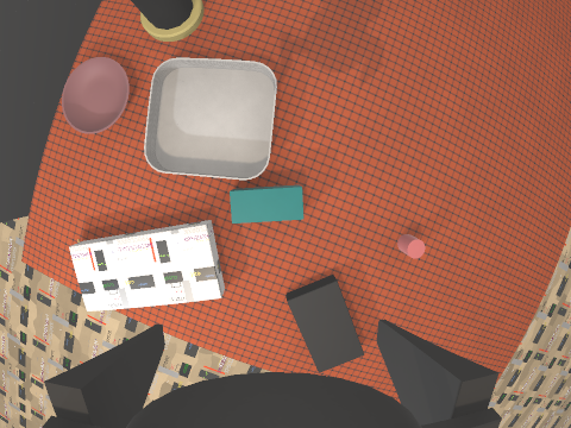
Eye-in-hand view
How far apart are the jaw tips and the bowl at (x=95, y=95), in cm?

Something like 44.5 centimeters.

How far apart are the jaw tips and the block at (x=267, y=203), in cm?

Something like 28.5 centimeters.

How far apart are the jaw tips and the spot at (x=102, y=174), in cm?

Something like 41.0 centimeters.

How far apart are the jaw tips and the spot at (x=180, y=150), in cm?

Something like 35.7 centimeters.

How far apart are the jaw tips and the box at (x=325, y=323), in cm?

Something like 34.0 centimeters.

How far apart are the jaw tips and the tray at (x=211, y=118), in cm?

Something like 35.9 centimeters.

